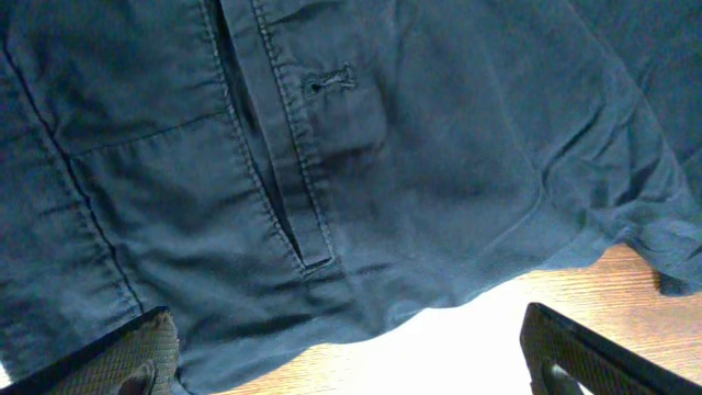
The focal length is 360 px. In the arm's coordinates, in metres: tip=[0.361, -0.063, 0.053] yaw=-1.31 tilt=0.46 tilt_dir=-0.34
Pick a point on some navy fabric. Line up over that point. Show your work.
Navy fabric: pixel (296, 166)
Where the gripper would land: (311, 263)
Gap right in the image: about -0.005 m
Gap up in the image: about 0.043 m
Image right, in the arm's axes = (cos(yaw), sin(yaw)) = (cos(-1.31), sin(-1.31)) = (0.258, -0.966)
Image up, in the arm's axes = (-sin(yaw), cos(yaw)) = (0.966, 0.258)
Move = gap right * image right + gap up * image up = -0.005 * (0.258, -0.966) + 0.043 * (0.966, 0.258) = (0.040, 0.016) m
New position = tip + move = (0.361, -0.063) + (0.040, 0.016) = (0.401, -0.047) m
Length of the move = sqrt(0.040^2 + 0.016^2) = 0.043 m
Lined up to begin with (within 0.02 m)? 0.043 >= 0.02, so no
